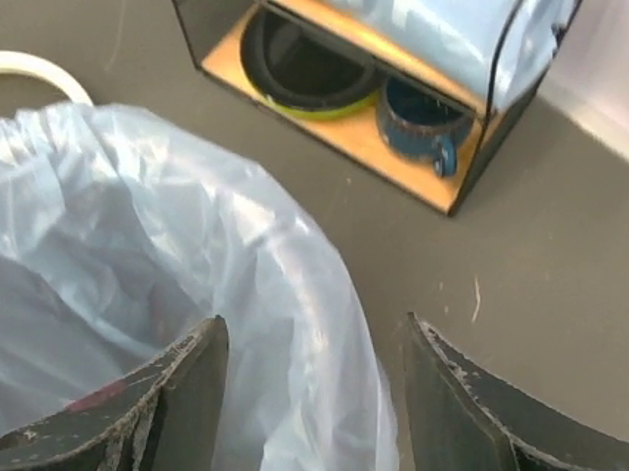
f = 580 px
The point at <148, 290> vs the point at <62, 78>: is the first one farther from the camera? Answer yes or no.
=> No.
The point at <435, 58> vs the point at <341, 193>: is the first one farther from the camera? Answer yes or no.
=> No.
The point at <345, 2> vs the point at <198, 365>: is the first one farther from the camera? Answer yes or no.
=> Yes.
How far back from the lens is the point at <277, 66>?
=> 22.1 in.
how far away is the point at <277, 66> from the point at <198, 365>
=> 19.2 in.
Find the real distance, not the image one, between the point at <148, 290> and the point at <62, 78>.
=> 14.6 in.
